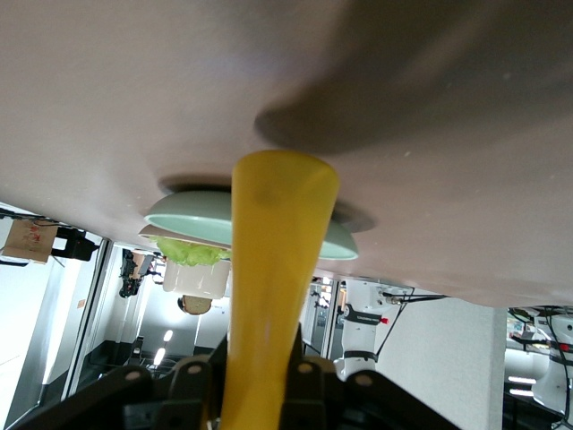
- the surface at (x=296, y=366) vs the surface at (x=75, y=135), which is further away
A. the surface at (x=75, y=135)
B. the surface at (x=296, y=366)
- A.
- distance from camera to the surface at (x=242, y=93)?
A. 4.7 inches
B. 18.8 inches
C. 9.4 inches
D. 2.4 inches
- A.
- Give me the range from the camera to the surface at (x=266, y=83).
A. 1.5 inches
B. 3.1 inches
C. 2.1 inches
D. 4.4 inches
- D.
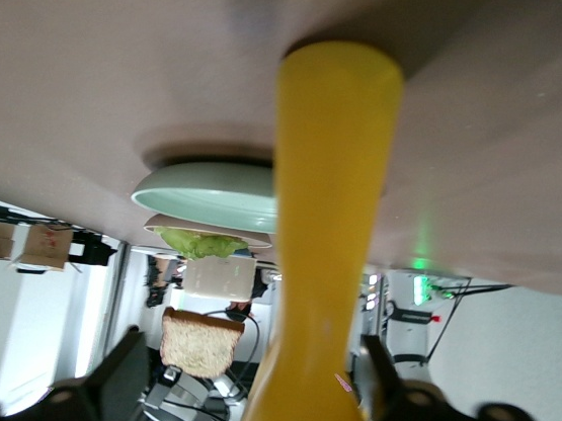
- the surface at (x=414, y=291) vs the surface at (x=444, y=179), which is further away
A. the surface at (x=414, y=291)
B. the surface at (x=444, y=179)
- A.
- distance from camera to the surface at (x=331, y=212)?
A. 28.3 inches
B. 5.0 inches
C. 15.8 inches
D. 8.9 inches
- B.
- Give me the range from the camera to the surface at (x=116, y=119).
A. 1.2 inches
B. 8.7 inches
C. 2.3 inches
D. 4.4 inches
- B.
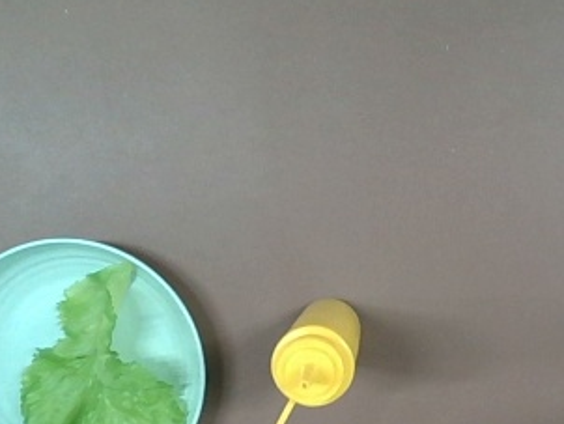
- distance from camera to the surface at (x=350, y=396)?
A. 43.7 inches
B. 10.6 inches
C. 21.5 inches
D. 88.7 inches
- C.
- Give me the range from the camera to the surface at (x=503, y=406).
A. 20.8 inches
B. 10.2 inches
- A.
